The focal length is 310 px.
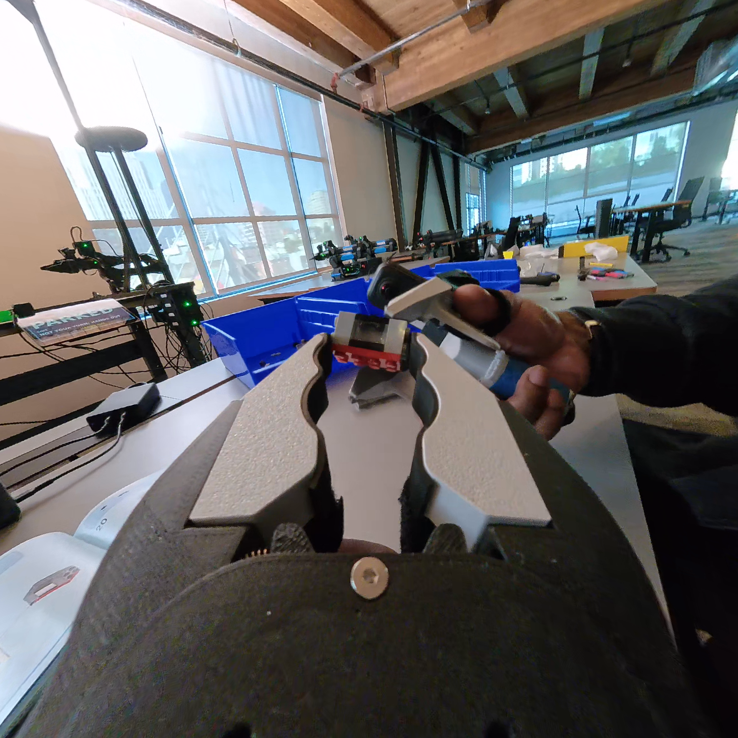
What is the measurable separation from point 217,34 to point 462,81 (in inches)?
116.78

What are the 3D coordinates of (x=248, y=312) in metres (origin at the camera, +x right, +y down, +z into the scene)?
(-0.265, -0.124, 0.680)

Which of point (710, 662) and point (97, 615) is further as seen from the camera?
point (710, 662)

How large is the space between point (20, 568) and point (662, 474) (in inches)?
19.25

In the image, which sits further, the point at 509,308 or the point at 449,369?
the point at 509,308

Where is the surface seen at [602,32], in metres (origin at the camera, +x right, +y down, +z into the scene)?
(3.024, -4.354, 4.010)

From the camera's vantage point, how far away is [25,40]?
182.9 centimetres

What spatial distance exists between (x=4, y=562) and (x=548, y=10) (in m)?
5.61

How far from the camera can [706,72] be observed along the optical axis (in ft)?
14.64

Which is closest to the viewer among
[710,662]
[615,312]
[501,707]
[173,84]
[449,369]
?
[501,707]

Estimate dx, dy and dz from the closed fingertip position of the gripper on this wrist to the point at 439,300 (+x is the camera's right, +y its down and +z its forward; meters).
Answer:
(0.042, -0.024, 0.030)

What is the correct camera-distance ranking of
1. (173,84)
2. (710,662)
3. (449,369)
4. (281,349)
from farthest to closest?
(173,84), (281,349), (710,662), (449,369)

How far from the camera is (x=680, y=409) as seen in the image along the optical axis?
1.34 metres

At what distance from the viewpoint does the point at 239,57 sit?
117.64 inches

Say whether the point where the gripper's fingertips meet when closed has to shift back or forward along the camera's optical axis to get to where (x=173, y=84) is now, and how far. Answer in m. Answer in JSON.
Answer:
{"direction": "forward", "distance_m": 2.431}

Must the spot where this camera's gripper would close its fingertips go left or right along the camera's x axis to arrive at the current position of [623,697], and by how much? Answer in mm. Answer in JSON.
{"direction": "right", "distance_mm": 32}

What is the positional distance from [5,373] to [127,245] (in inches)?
47.06

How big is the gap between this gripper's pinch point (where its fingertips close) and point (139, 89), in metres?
3.55

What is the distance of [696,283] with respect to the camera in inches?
120.73

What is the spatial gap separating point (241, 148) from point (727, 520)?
4.11 m

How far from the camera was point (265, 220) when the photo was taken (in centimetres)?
349.9

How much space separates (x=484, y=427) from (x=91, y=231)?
3.00 metres

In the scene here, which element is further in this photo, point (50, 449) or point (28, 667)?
point (50, 449)

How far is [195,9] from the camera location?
8.500 ft

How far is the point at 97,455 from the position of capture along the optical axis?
0.39m

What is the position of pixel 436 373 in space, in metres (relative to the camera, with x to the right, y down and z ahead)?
(0.023, 0.001, 0.104)

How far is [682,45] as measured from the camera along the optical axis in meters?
4.27
